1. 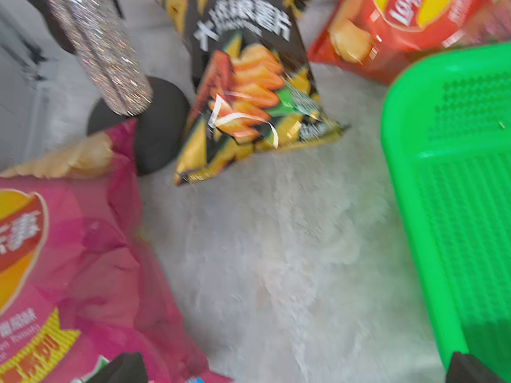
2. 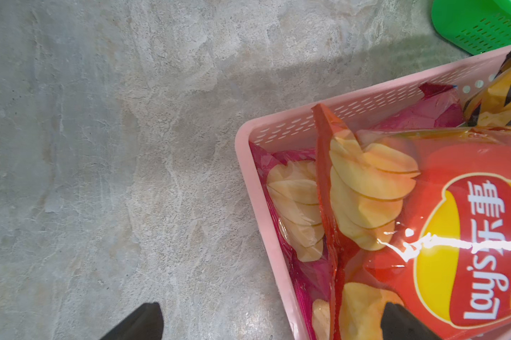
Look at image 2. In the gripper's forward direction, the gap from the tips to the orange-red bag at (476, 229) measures 1.4 inches.
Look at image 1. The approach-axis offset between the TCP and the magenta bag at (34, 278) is 3.9 inches.
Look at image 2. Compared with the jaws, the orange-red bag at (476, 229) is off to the right.
